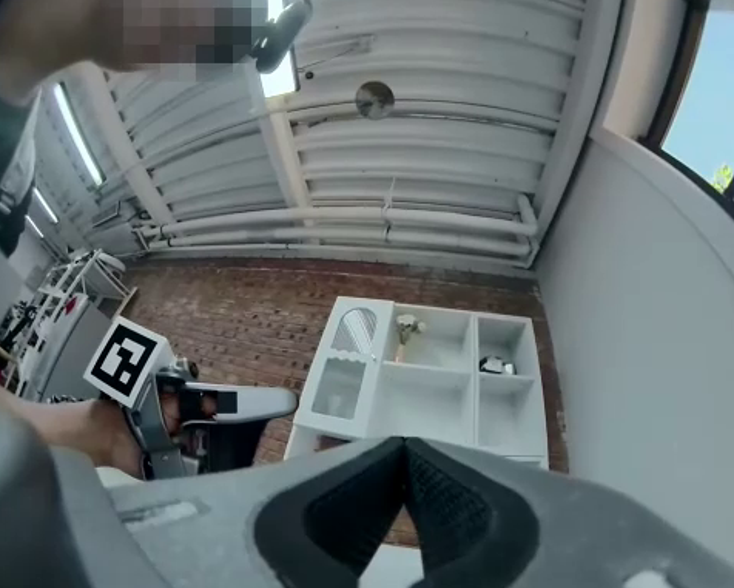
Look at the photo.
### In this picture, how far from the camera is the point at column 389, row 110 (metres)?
Estimated at 1.023 m.

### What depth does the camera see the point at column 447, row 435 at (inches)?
I'd say 37.1 in.

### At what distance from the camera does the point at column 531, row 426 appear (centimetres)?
Depth: 75.3 cm.

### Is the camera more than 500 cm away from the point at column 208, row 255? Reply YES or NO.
NO

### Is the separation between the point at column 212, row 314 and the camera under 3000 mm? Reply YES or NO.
YES

